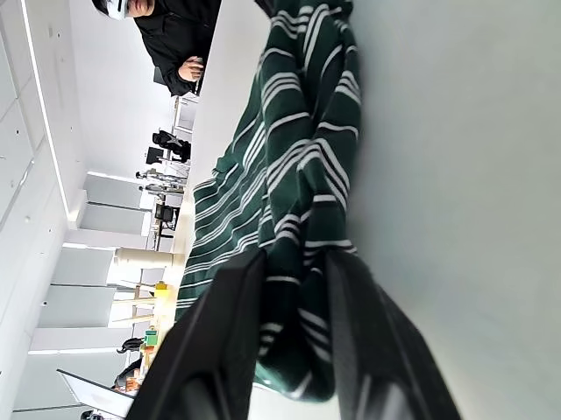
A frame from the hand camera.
Checking: how far is point (464, 63) from point (259, 358)?
[A] 3.4 centimetres
[B] 6.4 centimetres
[C] 11.8 centimetres
[C] 11.8 centimetres
Please estimate how far point (378, 181) lies from point (437, 246).
[A] 1.5 centimetres
[B] 2.4 centimetres
[C] 6.2 centimetres
[D] 3.9 centimetres
[D] 3.9 centimetres
I want to know how far point (259, 358) is from the camera.
[A] 15.4 centimetres
[B] 8.0 centimetres
[B] 8.0 centimetres
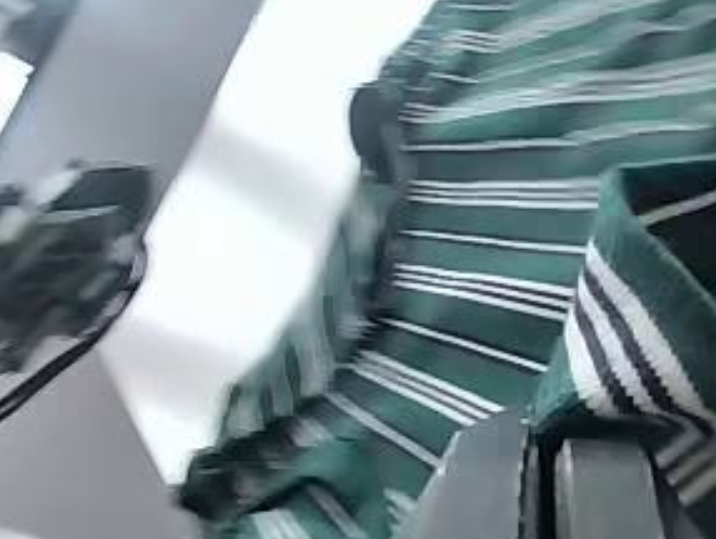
Checking: how far is point (677, 472) from point (291, 357)?
[A] 28.7 centimetres
[B] 16.4 centimetres
[C] 9.4 centimetres
[A] 28.7 centimetres
Please estimate how far point (619, 302) lies from point (8, 317).
[A] 24.5 centimetres
[B] 40.8 centimetres
[B] 40.8 centimetres
I want to know how far point (529, 429) is from the camera.
[A] 8.0 centimetres
[B] 16.9 centimetres
[C] 75.6 centimetres
[D] 35.7 centimetres
[A] 8.0 centimetres
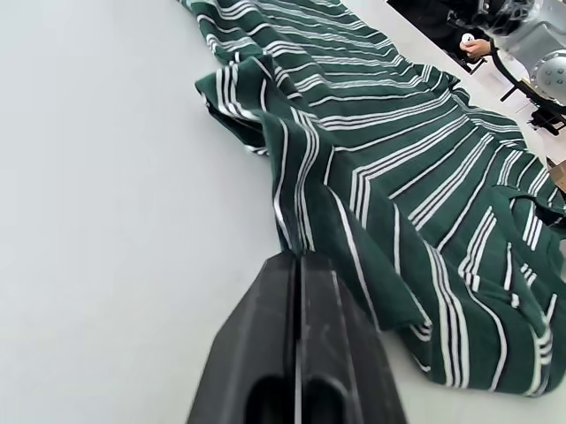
Checking: how far is point (424, 200) from point (328, 51)?
[A] 16.6 centimetres
[B] 25.0 centimetres
[A] 16.6 centimetres
Please estimate how far point (250, 196) lies from point (349, 157).
[A] 5.4 centimetres
[B] 2.6 centimetres
[A] 5.4 centimetres
I want to know how far point (424, 200) is from the camera.
[A] 8.3 centimetres
[B] 4.1 centimetres
[C] 17.1 centimetres
[C] 17.1 centimetres
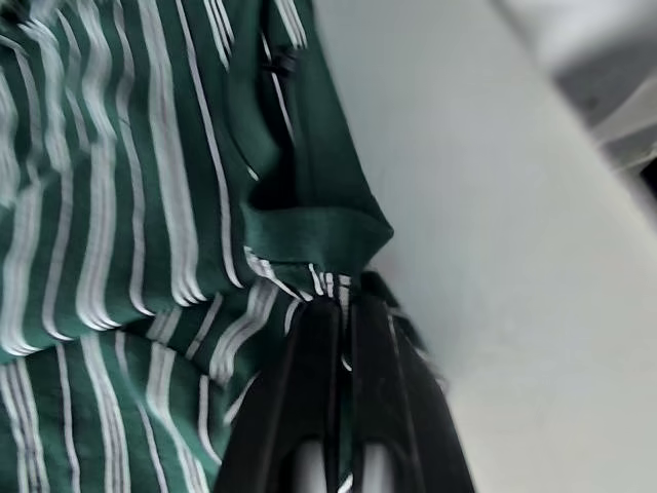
Checking: how far is point (214, 249) from point (122, 411)?
[A] 7.5 centimetres
[B] 2.1 centimetres
[C] 4.0 centimetres
[A] 7.5 centimetres
Please estimate how far point (348, 249) lies from point (90, 179).
[A] 12.8 centimetres
[B] 25.7 centimetres
[C] 51.8 centimetres
[A] 12.8 centimetres
I want to know how far point (214, 249) is from the camera.
[A] 6.1 centimetres
[B] 47.5 centimetres
[C] 24.0 centimetres
[D] 12.1 centimetres
[D] 12.1 centimetres
